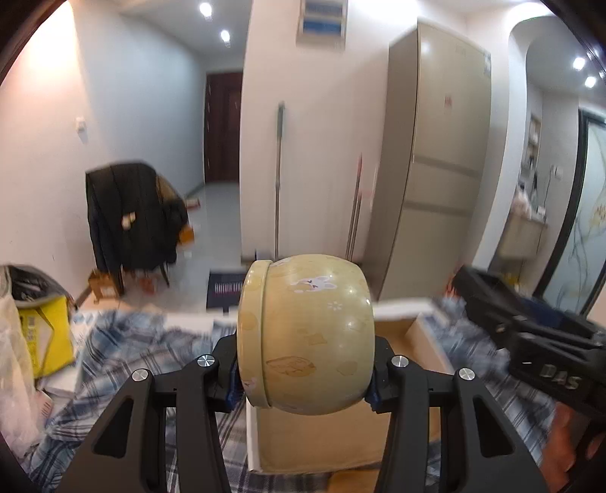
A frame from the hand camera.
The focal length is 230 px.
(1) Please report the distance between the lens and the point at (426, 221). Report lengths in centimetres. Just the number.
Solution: 115.9
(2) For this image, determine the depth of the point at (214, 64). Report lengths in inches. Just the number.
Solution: 111.3
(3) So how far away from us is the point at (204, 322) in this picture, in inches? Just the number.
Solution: 12.9
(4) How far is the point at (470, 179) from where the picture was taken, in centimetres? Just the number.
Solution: 102.1
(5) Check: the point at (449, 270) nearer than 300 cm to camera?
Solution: Yes
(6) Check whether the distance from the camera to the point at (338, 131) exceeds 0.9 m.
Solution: Yes
